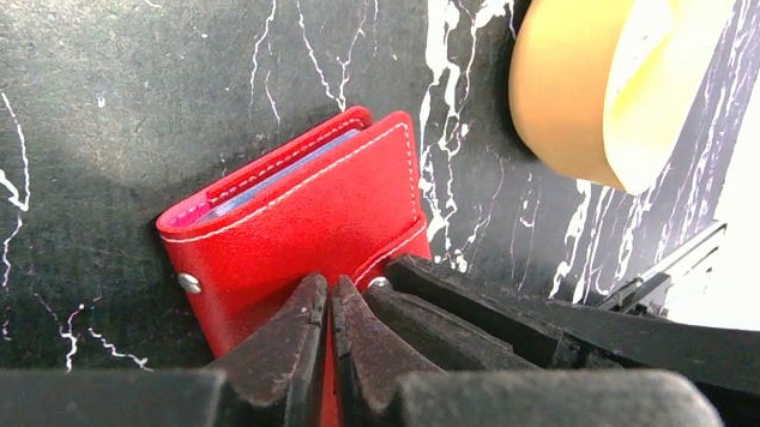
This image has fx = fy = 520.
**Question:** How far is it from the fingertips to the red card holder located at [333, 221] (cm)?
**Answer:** Around 1.9 cm, I'd say.

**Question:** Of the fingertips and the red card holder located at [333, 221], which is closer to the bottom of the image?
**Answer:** The fingertips are nearer the bottom of the image than the red card holder located at [333, 221].

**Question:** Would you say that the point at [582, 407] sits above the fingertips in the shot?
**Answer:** No.

